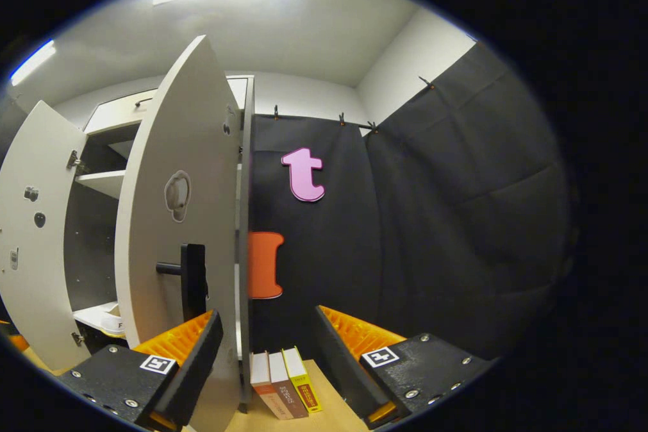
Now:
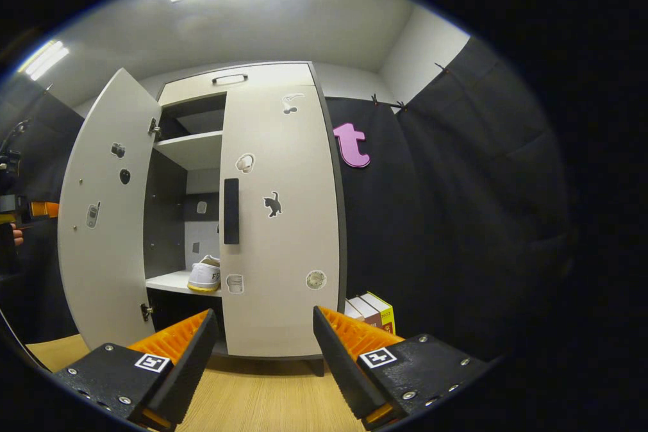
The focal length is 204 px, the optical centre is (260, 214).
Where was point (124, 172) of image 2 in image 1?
[38, 215]
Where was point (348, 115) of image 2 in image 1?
[306, 139]
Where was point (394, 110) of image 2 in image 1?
[363, 132]
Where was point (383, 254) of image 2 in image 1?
[332, 300]
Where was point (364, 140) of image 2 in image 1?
[320, 168]
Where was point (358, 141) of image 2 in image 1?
[313, 170]
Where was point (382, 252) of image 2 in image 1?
[330, 297]
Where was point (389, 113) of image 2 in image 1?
[356, 135]
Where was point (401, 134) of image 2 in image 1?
[366, 162]
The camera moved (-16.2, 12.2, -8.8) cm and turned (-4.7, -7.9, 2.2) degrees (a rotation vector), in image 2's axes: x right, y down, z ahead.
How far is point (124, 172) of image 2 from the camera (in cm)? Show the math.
Same point in image 1: (38, 215)
Lens distortion: too large to triangulate
Depth by eye ≈ 44.2 cm
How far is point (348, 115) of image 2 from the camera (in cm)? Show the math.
Same point in image 1: (306, 139)
Lens distortion: too large to triangulate
Depth by eye ≈ 98.6 cm
